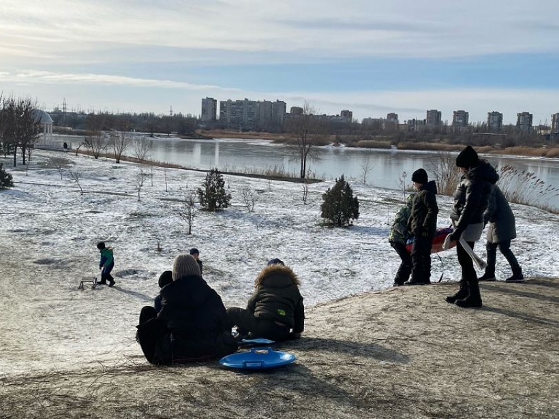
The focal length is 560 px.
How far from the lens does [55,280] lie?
10505mm

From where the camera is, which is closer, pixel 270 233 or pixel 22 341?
pixel 22 341

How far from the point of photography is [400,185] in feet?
99.2

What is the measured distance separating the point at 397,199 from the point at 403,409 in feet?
61.7

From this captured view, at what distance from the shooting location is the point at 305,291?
399 inches

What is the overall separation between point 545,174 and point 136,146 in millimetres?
33050

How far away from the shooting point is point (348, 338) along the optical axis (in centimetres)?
579

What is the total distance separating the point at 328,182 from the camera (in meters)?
29.9

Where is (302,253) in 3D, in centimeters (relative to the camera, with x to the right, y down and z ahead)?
(51, 99, 1260)

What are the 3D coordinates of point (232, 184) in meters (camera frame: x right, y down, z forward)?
(-2.14, -1.13, 25.79)

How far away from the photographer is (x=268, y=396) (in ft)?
13.8

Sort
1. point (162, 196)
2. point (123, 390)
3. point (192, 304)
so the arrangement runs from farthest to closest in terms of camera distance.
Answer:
1. point (162, 196)
2. point (192, 304)
3. point (123, 390)

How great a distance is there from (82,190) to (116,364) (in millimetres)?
17769

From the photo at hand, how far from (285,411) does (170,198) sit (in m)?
16.7

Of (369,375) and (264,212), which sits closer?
(369,375)

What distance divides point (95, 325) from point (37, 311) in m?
1.18

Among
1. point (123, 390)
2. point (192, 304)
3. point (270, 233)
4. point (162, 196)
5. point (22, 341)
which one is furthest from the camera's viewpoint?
point (162, 196)

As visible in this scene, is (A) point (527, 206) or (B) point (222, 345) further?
(A) point (527, 206)

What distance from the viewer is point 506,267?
428 inches

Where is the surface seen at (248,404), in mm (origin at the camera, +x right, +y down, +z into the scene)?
(-224, 1411, 4071)

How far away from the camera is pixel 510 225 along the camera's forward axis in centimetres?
789

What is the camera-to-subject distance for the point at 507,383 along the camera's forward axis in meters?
4.57

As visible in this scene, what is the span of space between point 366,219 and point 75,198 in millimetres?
9831
